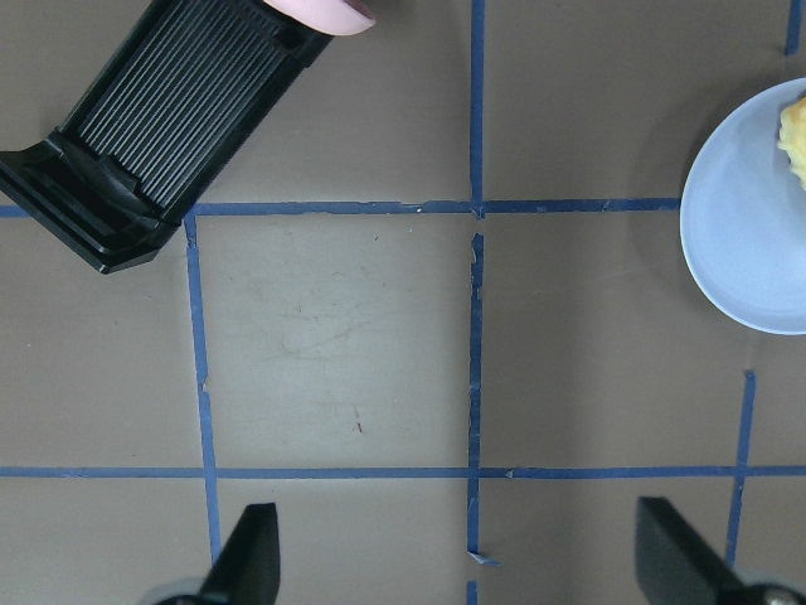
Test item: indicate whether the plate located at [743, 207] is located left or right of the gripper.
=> right
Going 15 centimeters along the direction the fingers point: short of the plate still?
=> yes
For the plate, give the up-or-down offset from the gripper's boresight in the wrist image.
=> up 10.1 centimeters
